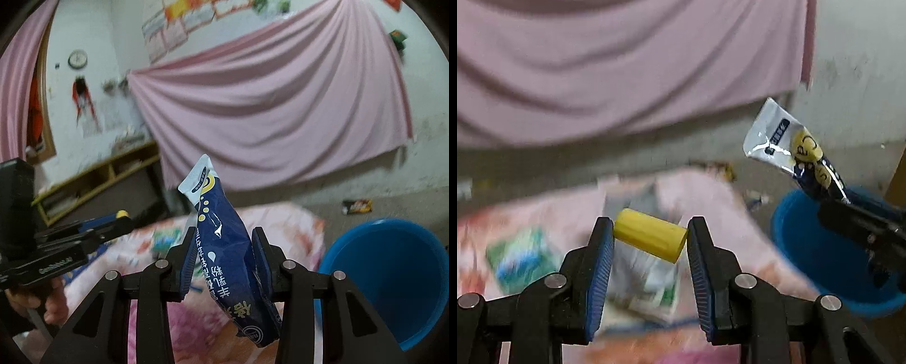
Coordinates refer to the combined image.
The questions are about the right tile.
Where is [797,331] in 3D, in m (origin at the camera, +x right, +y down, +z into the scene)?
(0.034, 0.044, 0.072)

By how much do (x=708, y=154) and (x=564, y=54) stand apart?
2.595 feet

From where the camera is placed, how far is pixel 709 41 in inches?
38.94

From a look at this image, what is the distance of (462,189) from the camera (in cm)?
98.8

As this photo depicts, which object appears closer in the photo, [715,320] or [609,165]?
[715,320]

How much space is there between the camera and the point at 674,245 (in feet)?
0.357

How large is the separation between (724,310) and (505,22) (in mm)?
1035

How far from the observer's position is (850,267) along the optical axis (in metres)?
0.494

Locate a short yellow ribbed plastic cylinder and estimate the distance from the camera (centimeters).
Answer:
(651, 241), 11.3 centimeters

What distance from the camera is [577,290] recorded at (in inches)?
3.00

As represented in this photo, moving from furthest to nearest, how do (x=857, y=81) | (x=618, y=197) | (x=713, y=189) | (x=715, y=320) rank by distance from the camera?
(x=857, y=81), (x=713, y=189), (x=618, y=197), (x=715, y=320)

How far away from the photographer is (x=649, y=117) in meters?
1.075

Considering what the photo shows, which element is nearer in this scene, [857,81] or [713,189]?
[713,189]

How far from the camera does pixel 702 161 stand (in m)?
1.389

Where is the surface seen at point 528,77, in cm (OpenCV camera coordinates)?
(-50.6, -34.4, 82.9)

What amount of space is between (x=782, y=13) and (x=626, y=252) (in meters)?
1.183

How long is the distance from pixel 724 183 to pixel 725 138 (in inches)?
38.03

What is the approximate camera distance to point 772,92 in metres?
1.193
